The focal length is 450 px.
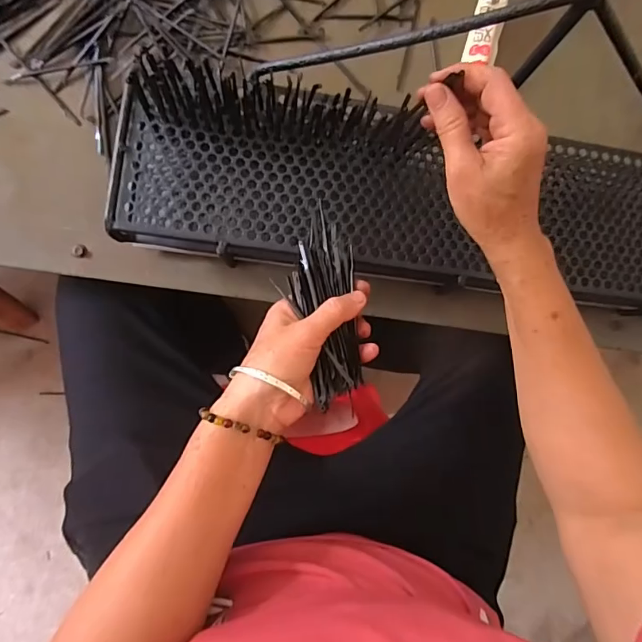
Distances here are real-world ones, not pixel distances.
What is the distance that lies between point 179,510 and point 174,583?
0.145ft

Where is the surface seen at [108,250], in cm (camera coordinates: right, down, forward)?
(-20.8, -7.1, 46.0)

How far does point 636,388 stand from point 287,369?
1.20 metres

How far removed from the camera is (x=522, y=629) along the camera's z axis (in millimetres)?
988

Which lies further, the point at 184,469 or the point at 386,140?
the point at 386,140

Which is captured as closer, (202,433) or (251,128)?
(202,433)

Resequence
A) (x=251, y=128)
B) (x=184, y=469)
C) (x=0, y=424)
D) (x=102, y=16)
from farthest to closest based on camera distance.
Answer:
(x=0, y=424) → (x=102, y=16) → (x=251, y=128) → (x=184, y=469)

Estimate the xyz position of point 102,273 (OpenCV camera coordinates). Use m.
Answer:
(-0.211, -0.047, 0.456)

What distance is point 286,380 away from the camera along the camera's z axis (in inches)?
12.46

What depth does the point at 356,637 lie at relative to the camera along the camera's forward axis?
26.1 centimetres

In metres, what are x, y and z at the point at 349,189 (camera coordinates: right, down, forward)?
(0.026, -0.115, 0.390)

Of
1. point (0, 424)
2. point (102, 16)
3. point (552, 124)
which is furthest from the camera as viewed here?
point (0, 424)

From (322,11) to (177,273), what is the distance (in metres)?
0.32

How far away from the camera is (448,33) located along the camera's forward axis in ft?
0.94

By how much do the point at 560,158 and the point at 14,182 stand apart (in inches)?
20.56

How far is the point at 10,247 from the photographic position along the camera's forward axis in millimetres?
452

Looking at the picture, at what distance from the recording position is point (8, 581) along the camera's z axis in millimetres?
950

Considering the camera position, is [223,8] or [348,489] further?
[348,489]

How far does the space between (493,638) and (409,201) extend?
1.049 feet

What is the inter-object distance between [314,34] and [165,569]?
1.644 feet

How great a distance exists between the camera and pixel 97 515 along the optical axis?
44.3cm

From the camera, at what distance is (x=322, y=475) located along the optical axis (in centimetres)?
55.6

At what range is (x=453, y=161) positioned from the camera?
0.29 metres
